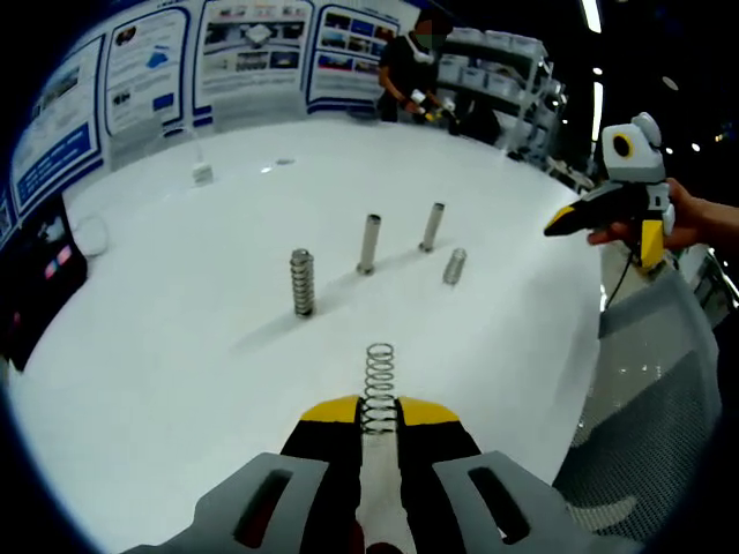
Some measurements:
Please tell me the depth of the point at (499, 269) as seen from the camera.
275 millimeters
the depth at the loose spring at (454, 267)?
244 millimeters
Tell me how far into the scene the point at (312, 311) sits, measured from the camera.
186 millimeters
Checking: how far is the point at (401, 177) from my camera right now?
444 millimeters
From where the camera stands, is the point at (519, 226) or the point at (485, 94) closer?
The point at (519, 226)
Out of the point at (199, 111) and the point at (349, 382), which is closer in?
The point at (349, 382)
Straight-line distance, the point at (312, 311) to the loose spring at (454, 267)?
149 millimeters
